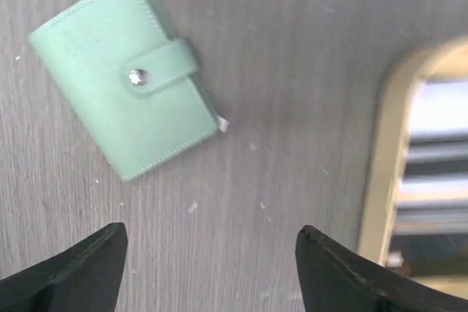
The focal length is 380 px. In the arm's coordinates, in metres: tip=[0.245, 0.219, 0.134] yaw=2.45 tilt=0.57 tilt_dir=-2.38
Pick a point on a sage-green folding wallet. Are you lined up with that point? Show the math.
Sage-green folding wallet: pixel (121, 64)
Spot straight below the gripper: (198, 161)
Gap right in the image ≈ -0.044 m
Gap up in the image ≈ 0.065 m
Image right, in the arm's axes = (cos(yaw), sin(yaw)) = (cos(2.45), sin(2.45)) = (-0.770, 0.638)
Image up, in the arm's axes = (-sin(yaw), cos(yaw)) = (-0.638, -0.770)
Move = gap right × image right + gap up × image up = -0.044 × (-0.770, 0.638) + 0.065 × (-0.638, -0.770) = (-0.008, -0.078) m
Goal = tip + move = (0.245, 0.219) + (-0.008, -0.078) = (0.237, 0.141) m
Length of the move = √((-0.008)² + (-0.078)²) = 0.078 m
Lined up (within 0.02 m)? 0.078 ≥ 0.02, so no
